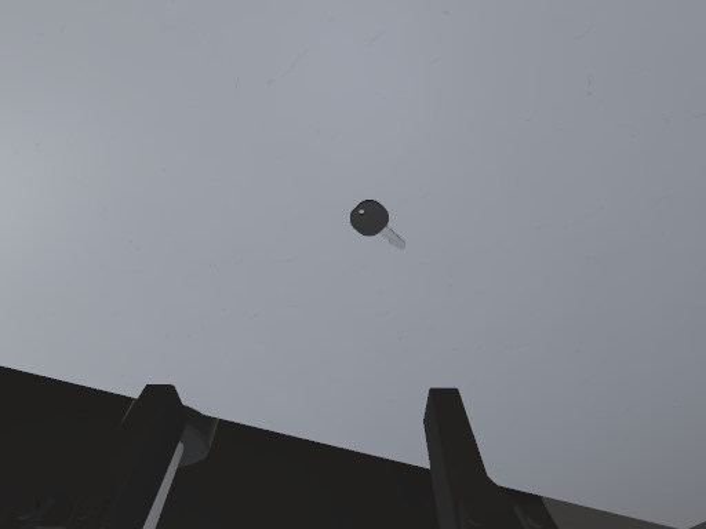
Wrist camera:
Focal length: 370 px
1. the depth at the key located at (x=374, y=222)? Report lengths in centimetres.
The camera sees the key located at (x=374, y=222) at a depth of 25.3cm.
2. Which of the two, the surface at (x=240, y=92) or the surface at (x=385, y=380), is further from the camera?
Comparing how far the surface at (x=240, y=92) and the surface at (x=385, y=380) are from the camera, the farther is the surface at (x=385, y=380).
3. What's the camera depth reading for the surface at (x=142, y=139)? Report lengths in centimetres.
From where the picture was taken, the surface at (x=142, y=139) is about 22.2cm away.
4. Depth of the surface at (x=549, y=434) from the viewer? Report lengths in centimetres.
The distance from the camera to the surface at (x=549, y=434) is 41.1cm.
5. I'm trying to tell which is farther from the camera, the surface at (x=475, y=46) or the surface at (x=217, y=302).
Of the surface at (x=475, y=46) and the surface at (x=217, y=302), the one sitting further away is the surface at (x=217, y=302).
6. Estimate the real-world distance between the surface at (x=142, y=139) and the key located at (x=374, y=222). Report lengths in centimetres.
distance from the surface at (x=142, y=139) to the key located at (x=374, y=222) is roughly 15.1cm
7. Estimate the camera's range to the surface at (x=162, y=108). Report lengths in centimetres.
From where the picture was taken, the surface at (x=162, y=108) is about 21.2cm away.
8. Measure the surface at (x=217, y=302) to the surface at (x=475, y=46), straight line. Report lengths in centimetres.
The direct distance between the surface at (x=217, y=302) and the surface at (x=475, y=46) works out to 24.6cm.
